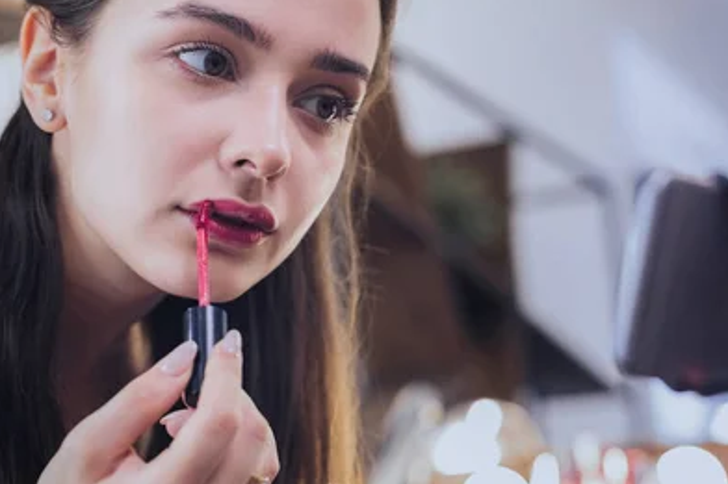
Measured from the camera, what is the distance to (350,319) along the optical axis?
58.0 inches

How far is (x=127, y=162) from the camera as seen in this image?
101 centimetres

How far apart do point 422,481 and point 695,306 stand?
2.21 metres

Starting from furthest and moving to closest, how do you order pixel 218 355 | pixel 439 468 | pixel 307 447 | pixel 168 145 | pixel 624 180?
pixel 624 180
pixel 439 468
pixel 307 447
pixel 168 145
pixel 218 355

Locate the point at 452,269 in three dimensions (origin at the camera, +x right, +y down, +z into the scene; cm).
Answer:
(30, 10, 436)

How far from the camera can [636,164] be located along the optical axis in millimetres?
6593

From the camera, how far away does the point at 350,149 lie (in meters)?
1.47

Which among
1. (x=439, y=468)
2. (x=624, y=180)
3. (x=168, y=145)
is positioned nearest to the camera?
(x=168, y=145)

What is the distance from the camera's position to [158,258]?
101 cm

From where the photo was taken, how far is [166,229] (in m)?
1.01

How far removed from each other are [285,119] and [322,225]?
1.28 feet

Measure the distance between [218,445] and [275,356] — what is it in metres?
0.56

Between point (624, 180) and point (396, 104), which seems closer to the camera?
point (396, 104)

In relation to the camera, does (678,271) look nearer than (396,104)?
Yes

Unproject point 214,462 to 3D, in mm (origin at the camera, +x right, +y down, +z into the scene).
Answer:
(-95, 140, 808)

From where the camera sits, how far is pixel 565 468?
2.98 meters

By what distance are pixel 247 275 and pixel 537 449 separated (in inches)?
101

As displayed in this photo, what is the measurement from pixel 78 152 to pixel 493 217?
348 cm

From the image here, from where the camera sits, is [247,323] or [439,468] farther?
[439,468]

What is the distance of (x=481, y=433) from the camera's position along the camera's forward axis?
3645 millimetres

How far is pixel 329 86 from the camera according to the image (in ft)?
3.54

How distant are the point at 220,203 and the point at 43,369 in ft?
0.90

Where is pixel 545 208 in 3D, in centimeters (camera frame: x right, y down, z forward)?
(88, -16, 623)
